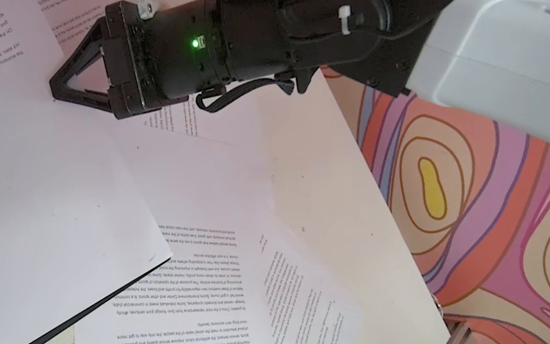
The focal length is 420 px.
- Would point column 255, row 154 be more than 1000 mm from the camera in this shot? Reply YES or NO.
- NO
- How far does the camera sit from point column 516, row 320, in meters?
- 0.678 m
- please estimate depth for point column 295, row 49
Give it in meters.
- 0.287 m
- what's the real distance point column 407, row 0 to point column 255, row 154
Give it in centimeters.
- 28.7 cm
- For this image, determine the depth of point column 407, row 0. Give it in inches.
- 10.2 in
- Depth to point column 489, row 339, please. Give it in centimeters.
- 70.5 cm
